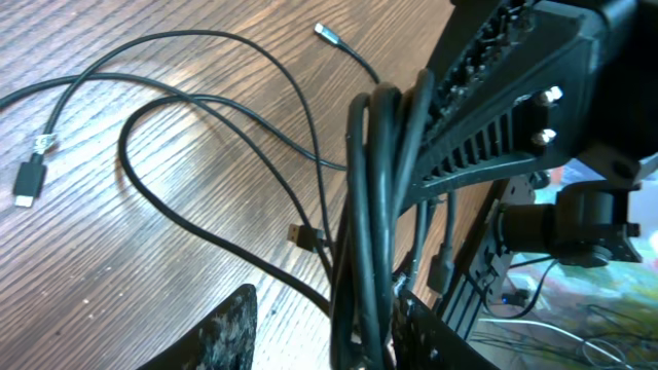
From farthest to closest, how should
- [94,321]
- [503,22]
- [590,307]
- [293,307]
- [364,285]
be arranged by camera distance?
1. [590,307]
2. [293,307]
3. [94,321]
4. [503,22]
5. [364,285]

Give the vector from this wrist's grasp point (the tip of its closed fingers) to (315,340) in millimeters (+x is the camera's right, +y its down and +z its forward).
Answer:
(-13, 111, 214)

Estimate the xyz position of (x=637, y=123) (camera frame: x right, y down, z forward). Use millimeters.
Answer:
(102, -20, 110)

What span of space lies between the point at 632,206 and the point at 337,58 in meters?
0.324

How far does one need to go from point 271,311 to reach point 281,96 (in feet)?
0.644

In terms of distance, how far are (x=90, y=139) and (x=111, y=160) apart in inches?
0.75

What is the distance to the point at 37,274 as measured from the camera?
0.678ft

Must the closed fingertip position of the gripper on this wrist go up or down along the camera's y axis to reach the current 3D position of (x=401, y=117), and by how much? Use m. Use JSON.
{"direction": "up", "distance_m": 0.053}

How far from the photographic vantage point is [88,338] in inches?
8.57

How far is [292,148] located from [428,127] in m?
0.215

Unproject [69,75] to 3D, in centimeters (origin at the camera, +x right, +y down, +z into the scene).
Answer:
(-17.9, -7.5, 22.6)

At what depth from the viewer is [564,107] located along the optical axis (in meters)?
0.110

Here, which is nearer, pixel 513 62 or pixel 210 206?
pixel 513 62

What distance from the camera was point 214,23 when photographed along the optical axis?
288 millimetres

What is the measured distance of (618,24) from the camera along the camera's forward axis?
0.306ft

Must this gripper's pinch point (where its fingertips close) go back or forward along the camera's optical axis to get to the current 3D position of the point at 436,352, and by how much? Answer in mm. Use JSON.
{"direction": "back", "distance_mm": 33}

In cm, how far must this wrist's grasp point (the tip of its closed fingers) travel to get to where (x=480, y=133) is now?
8.0

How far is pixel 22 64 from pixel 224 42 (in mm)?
140

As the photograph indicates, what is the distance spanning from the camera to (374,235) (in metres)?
0.085

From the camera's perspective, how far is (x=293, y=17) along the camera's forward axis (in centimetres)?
33.4

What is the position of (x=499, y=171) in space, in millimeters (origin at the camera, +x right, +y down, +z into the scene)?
(67, -6, 132)

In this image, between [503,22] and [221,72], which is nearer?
[503,22]

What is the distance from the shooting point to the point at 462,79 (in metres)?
0.117

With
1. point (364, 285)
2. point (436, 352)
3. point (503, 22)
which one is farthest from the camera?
point (503, 22)

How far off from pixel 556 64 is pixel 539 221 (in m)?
0.353

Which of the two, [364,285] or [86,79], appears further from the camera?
[86,79]

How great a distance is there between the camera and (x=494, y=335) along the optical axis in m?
1.337
